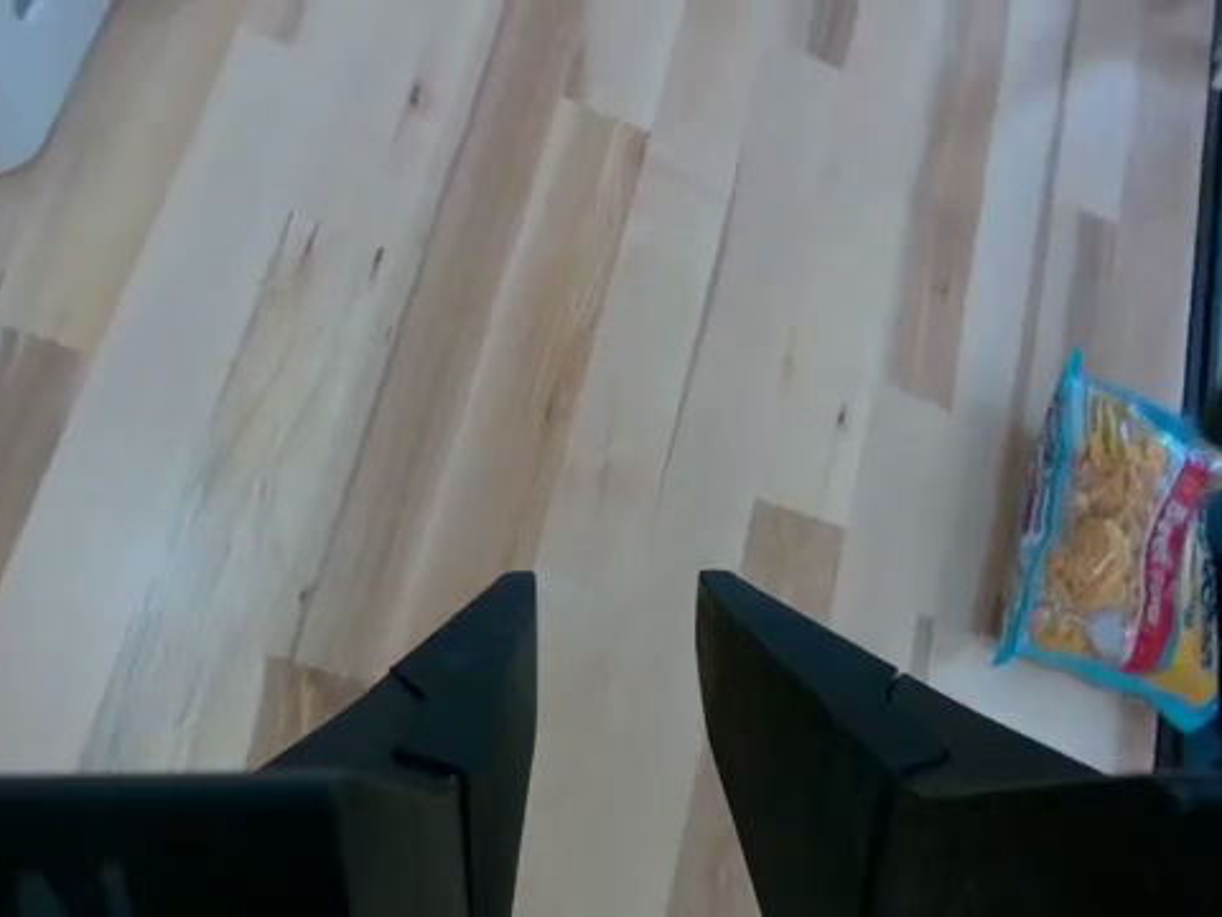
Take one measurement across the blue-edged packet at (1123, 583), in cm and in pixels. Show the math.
True span ≈ 12.7 cm
Edges: (1106, 685), (1154, 407)
Span in pixels = sqrt((1154 - 1106)^2 + (685 - 407)^2) = 282 px
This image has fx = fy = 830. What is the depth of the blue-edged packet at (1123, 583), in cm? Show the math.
Distance from the camera = focal length * true span / span in pixels = 830 * 12.7 / 282 = 37.4 cm
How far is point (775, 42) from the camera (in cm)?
40.1
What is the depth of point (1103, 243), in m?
0.44
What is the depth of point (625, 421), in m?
0.34
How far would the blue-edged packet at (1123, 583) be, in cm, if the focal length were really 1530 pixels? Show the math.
Distance from the camera = focal length * true span / span in pixels = 1530 * 12.7 / 282 = 68.9 cm
